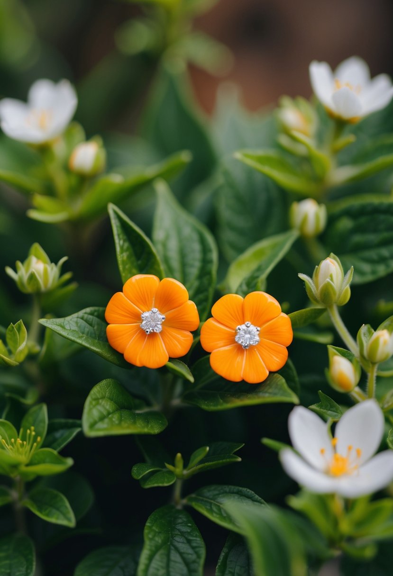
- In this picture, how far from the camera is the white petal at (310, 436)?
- 0.109 meters
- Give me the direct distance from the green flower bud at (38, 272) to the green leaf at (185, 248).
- 0.022 meters
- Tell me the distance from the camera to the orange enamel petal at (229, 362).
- 0.115 meters
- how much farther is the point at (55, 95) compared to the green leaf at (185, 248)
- 0.024 meters
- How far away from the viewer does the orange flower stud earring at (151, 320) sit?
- 0.117 meters
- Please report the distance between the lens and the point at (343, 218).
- 0.140 meters
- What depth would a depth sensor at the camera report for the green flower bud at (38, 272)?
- 0.124 meters
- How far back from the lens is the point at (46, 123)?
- 0.149 meters
